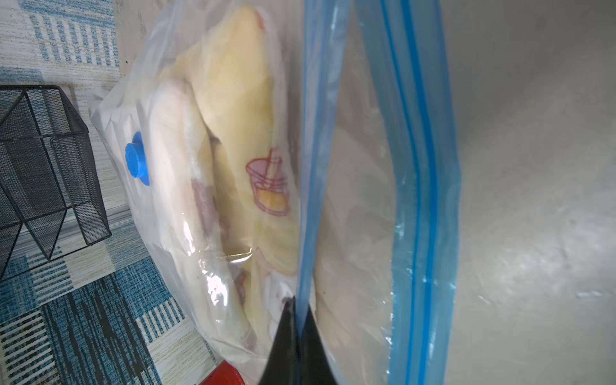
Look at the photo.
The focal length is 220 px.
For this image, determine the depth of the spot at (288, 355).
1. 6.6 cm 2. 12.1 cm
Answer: 1. 6.6 cm
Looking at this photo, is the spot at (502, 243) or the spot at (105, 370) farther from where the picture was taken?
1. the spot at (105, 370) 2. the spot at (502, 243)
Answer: 1. the spot at (105, 370)
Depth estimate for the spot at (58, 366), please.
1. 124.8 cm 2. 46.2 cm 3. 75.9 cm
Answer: 2. 46.2 cm
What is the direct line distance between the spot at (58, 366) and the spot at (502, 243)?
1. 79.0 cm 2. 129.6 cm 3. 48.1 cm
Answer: 1. 79.0 cm
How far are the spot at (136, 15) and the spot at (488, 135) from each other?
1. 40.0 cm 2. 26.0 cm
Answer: 1. 40.0 cm
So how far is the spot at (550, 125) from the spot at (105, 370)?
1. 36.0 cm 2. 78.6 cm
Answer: 2. 78.6 cm
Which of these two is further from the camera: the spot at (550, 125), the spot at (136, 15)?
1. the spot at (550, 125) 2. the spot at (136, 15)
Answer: 2. the spot at (136, 15)
